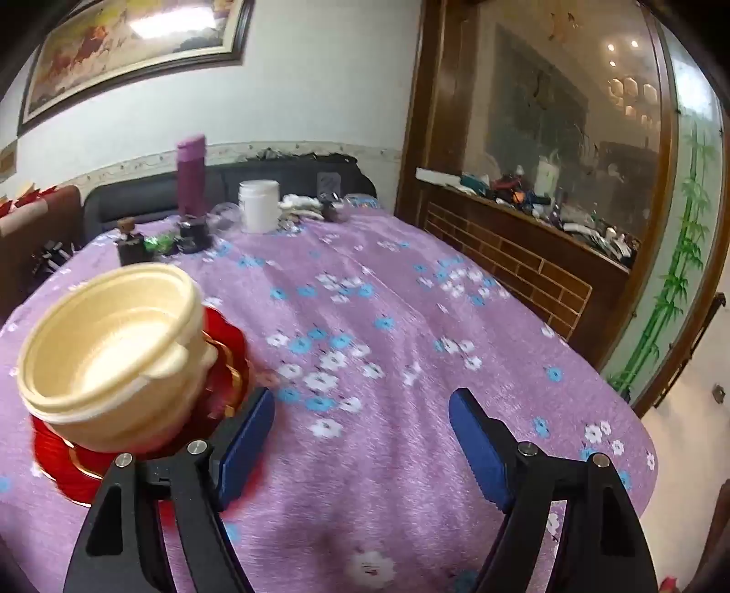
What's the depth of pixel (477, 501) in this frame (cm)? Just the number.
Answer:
14
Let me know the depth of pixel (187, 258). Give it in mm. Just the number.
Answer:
414
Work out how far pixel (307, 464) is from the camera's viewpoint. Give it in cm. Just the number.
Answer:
16
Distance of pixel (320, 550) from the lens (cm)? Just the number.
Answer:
11
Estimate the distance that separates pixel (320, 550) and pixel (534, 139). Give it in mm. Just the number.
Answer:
1366
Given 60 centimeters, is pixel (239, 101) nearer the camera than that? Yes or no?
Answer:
No.
